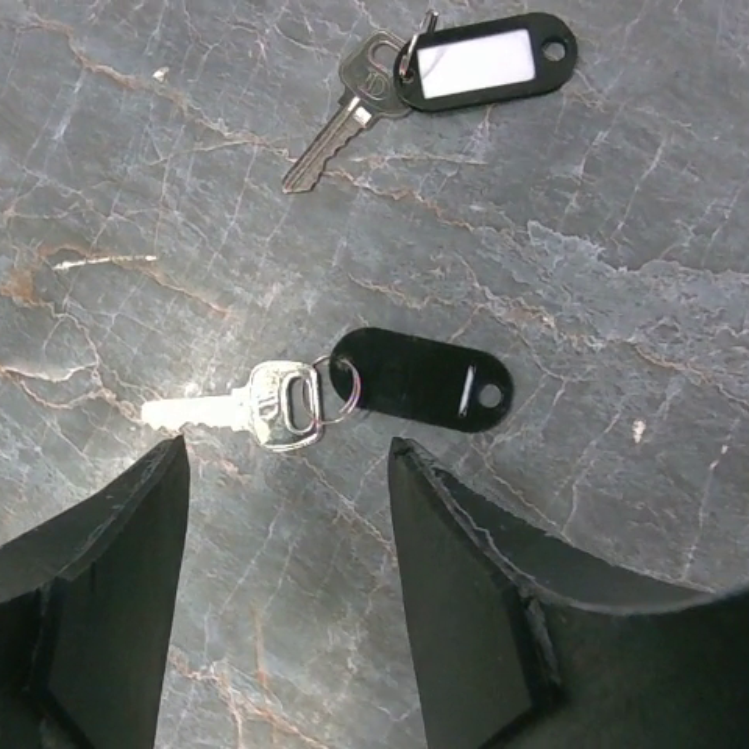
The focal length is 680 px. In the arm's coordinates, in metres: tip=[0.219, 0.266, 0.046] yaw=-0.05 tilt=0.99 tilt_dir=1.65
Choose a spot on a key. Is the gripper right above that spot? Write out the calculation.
Key: at (255, 409)
Going straight down, the gripper lands at: (315, 449)
Gap right in the image ≈ -0.017 m
Gap up in the image ≈ 0.011 m
Image right, in the arm's axes = (cos(yaw), sin(yaw)) = (cos(-0.05), sin(-0.05)) = (0.999, -0.050)
Image up, in the arm's axes = (-sin(yaw), cos(yaw)) = (0.050, 0.999)
Move = gap right × image right + gap up × image up = -0.017 × (0.999, -0.050) + 0.011 × (0.050, 0.999) = (-0.016, 0.012) m
Goal = tip + move = (0.219, 0.266) + (-0.016, 0.012) = (0.203, 0.278) m
Length of the move = √((-0.016)² + 0.012²) = 0.02000 m
Lined up (within 0.02 m)? 0.02000 ≥ 0.02, so no
